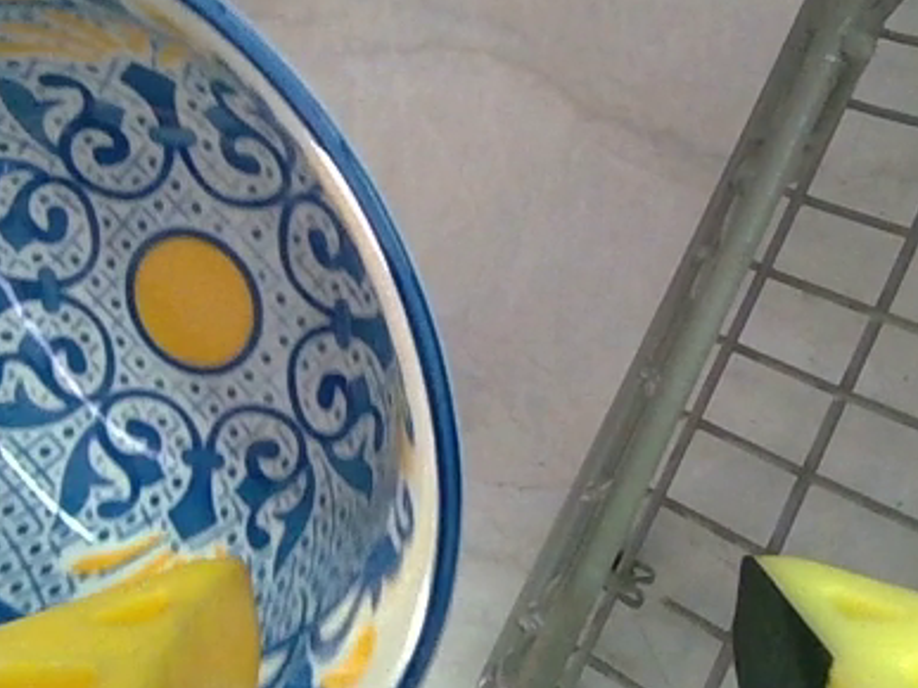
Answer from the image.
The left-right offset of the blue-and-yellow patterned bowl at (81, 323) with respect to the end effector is 6.7cm left.
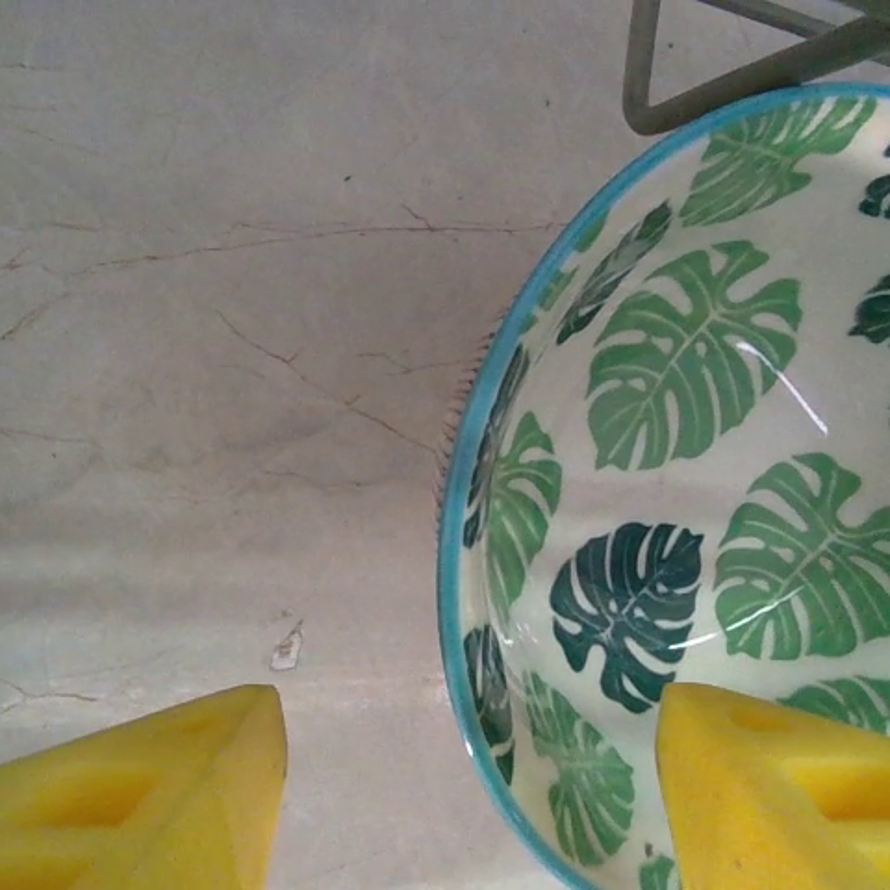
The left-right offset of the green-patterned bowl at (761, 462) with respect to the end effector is 5.7cm right.
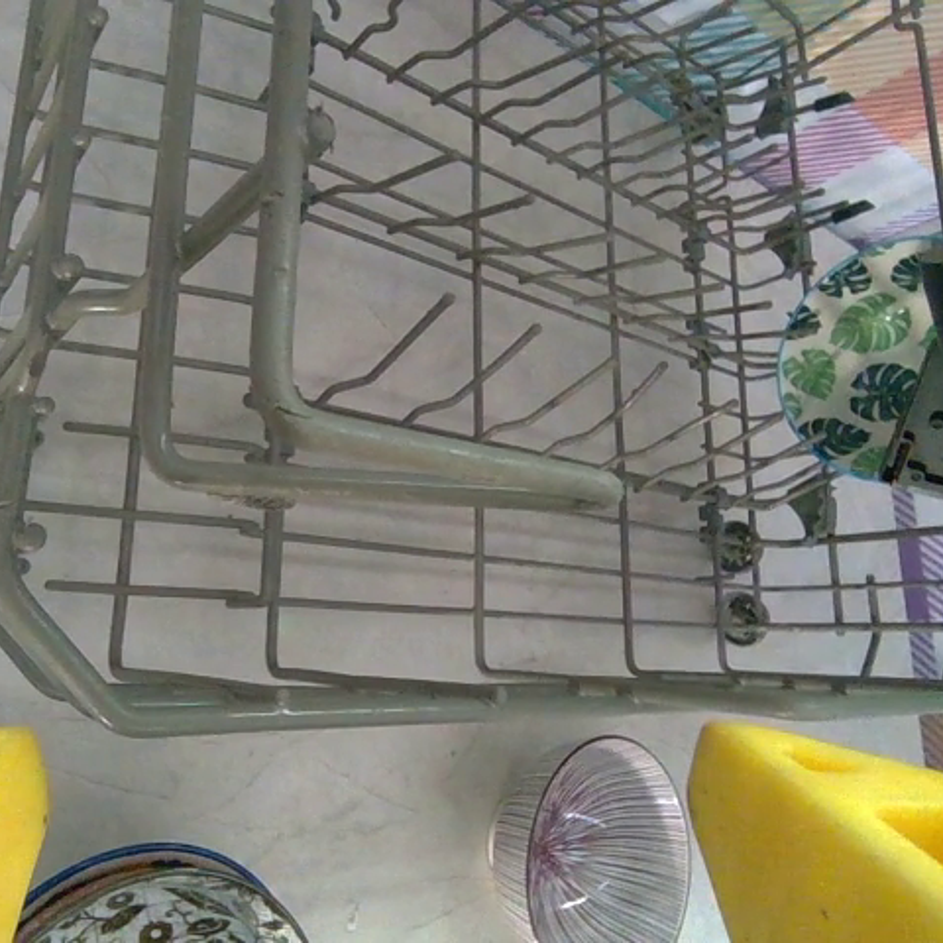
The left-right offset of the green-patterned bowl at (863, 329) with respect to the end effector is 25.8cm right.
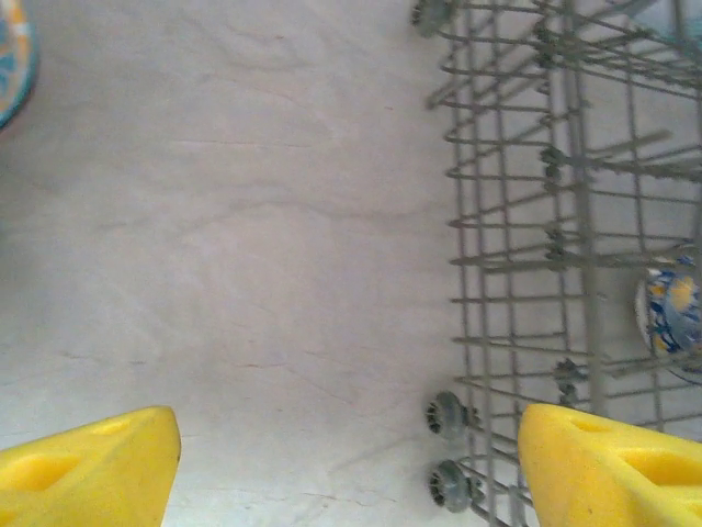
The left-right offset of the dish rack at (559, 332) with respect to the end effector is 20.2cm right.
